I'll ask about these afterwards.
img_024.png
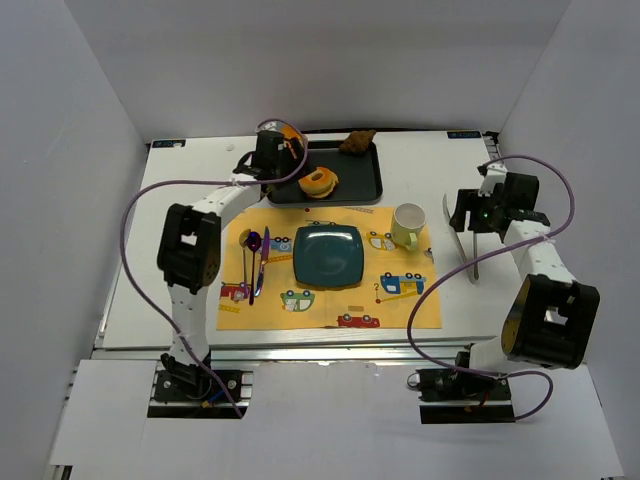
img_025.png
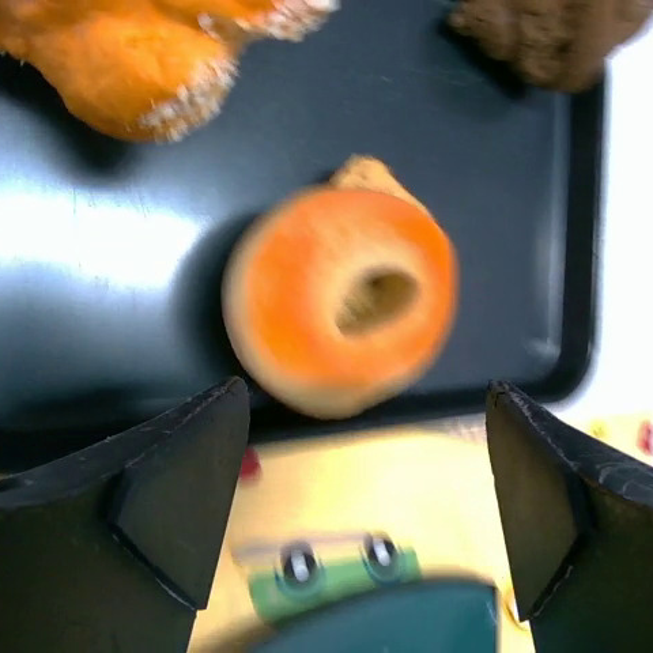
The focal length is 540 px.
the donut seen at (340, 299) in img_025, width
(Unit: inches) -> Probably around 3.6 inches.
